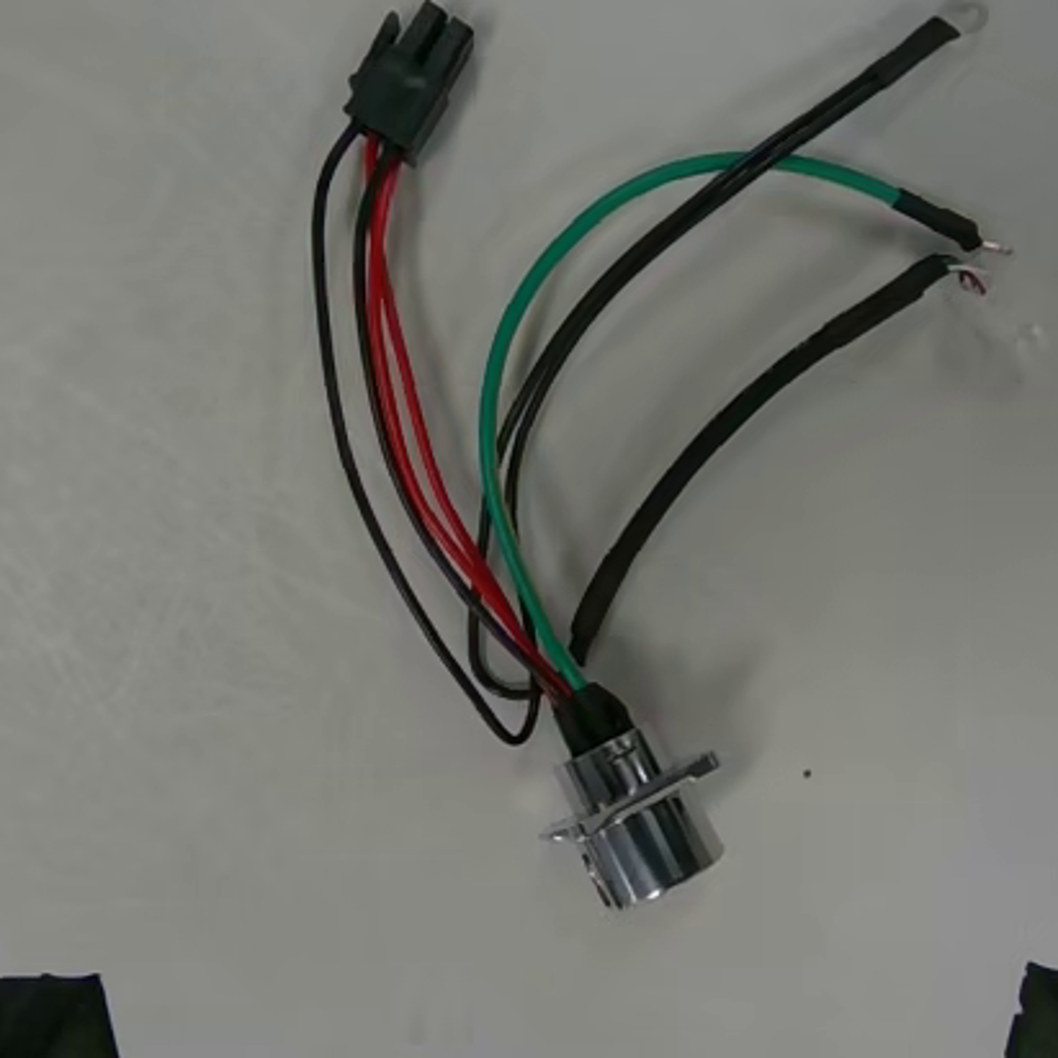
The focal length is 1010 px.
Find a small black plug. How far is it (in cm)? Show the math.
Pixel: (408, 65)
Endpoints: (373, 135), (446, 14)
Apparent size = sqrt((446 - 373)**2 + (135 - 14)**2) = 141 px
True size ~ 2.4 cm
Distance from the camera = focal length * true size / apparent size = 1010 * 2.4 / 141 = 17.2 cm
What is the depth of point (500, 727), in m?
0.20
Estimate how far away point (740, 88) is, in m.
0.18
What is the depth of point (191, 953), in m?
0.21
